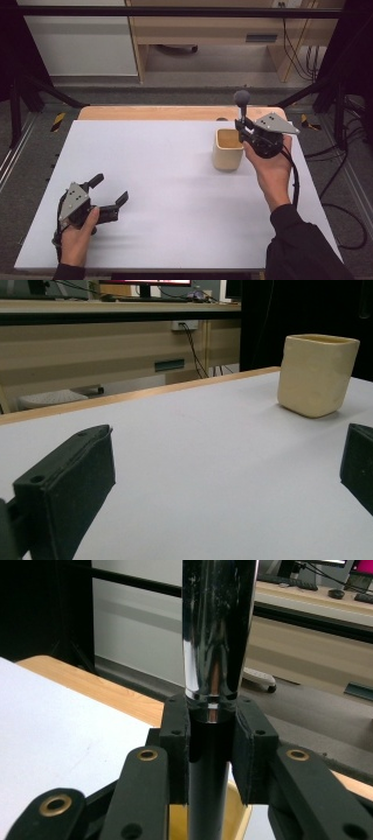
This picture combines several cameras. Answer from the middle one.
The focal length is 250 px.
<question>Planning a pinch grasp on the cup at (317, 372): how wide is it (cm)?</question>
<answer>9.6 cm.</answer>
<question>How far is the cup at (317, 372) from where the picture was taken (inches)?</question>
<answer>13.5 in.</answer>
